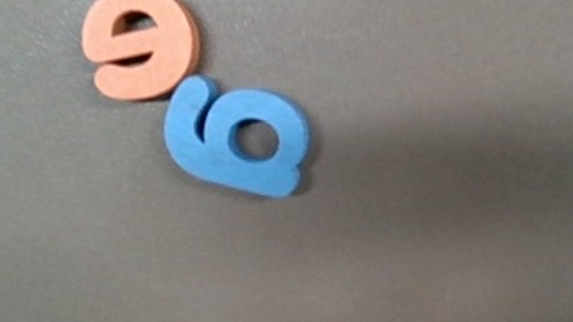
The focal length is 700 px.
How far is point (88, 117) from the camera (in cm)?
16.9
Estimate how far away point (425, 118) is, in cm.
16.9
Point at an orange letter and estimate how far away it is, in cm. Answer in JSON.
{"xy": [142, 43], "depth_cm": 15.9}
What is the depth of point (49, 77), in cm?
16.8
